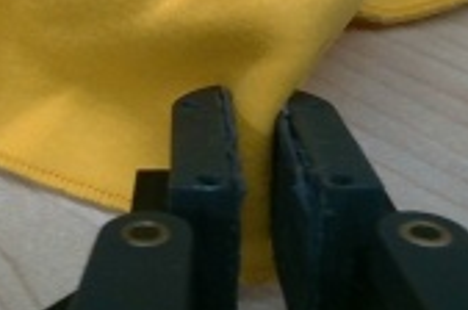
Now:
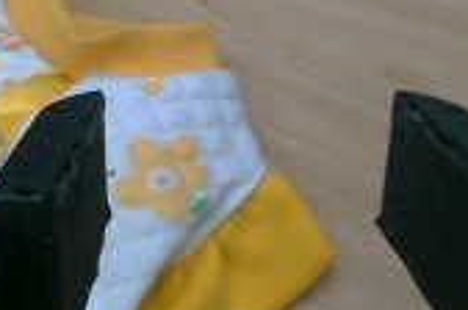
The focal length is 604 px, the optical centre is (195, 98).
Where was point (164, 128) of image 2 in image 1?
out of view
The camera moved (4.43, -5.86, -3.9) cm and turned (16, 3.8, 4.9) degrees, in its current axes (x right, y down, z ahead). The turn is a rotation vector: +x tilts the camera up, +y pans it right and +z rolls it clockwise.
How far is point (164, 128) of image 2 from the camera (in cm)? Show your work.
Match in image 1: out of view, so can't triangulate
Depth ≈ 19.3 cm
